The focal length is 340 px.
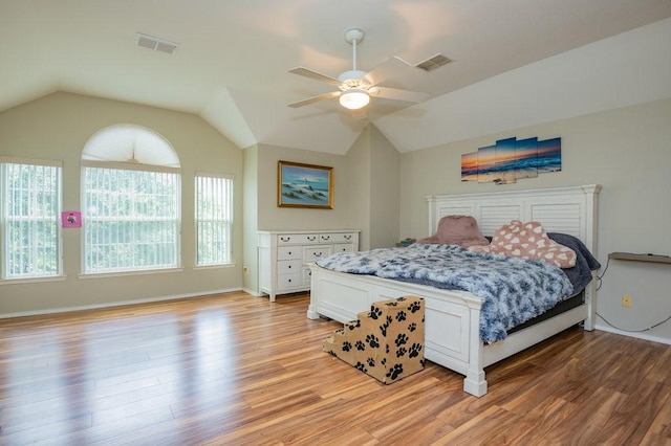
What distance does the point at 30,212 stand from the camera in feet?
13.4

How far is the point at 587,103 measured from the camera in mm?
3713

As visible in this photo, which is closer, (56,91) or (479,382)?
(479,382)

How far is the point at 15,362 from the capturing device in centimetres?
273

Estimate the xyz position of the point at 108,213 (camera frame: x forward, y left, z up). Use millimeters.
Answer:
(4543, 3011, 132)

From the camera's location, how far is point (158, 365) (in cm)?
270

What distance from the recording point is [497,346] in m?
2.50

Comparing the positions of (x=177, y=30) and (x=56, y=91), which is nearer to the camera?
(x=177, y=30)

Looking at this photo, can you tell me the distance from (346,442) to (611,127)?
160 inches

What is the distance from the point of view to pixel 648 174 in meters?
3.39

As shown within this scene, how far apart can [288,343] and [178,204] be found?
2.96 meters

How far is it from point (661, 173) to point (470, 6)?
2.55 metres

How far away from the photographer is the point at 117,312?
4203 millimetres

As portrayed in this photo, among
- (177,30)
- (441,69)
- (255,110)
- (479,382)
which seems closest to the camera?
(479,382)

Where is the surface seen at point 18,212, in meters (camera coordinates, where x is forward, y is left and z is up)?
(4.02, 3.72, 0.13)

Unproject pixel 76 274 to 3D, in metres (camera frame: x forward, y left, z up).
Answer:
(4.29, 3.25, -0.65)

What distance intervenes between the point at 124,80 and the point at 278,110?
181 cm

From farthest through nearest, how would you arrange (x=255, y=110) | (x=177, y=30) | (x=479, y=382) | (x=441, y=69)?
(x=255, y=110) → (x=441, y=69) → (x=177, y=30) → (x=479, y=382)

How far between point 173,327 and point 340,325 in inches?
70.0

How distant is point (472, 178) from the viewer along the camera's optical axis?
489 centimetres

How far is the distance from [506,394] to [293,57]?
11.0 ft

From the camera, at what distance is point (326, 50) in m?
3.19

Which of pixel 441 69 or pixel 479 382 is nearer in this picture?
pixel 479 382
